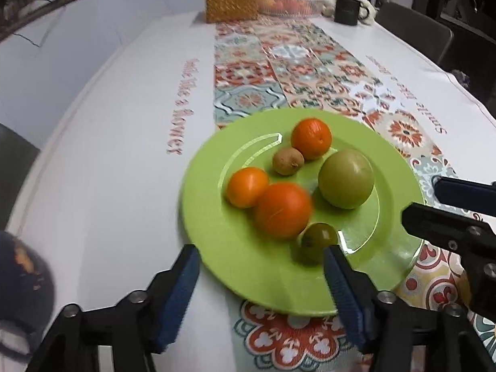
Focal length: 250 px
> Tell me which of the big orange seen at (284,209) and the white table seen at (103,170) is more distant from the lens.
the white table
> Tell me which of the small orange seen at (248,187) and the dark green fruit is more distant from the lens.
the small orange
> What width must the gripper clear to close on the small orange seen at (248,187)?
1.5 inches
